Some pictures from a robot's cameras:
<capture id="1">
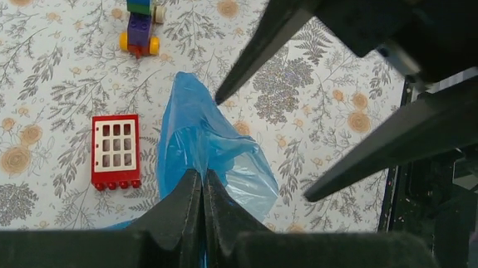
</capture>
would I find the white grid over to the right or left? left
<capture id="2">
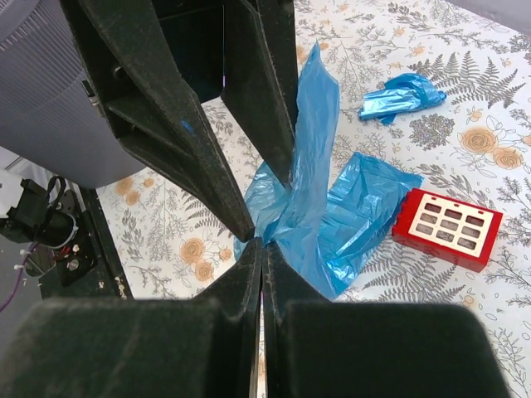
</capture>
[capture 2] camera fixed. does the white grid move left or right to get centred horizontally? left
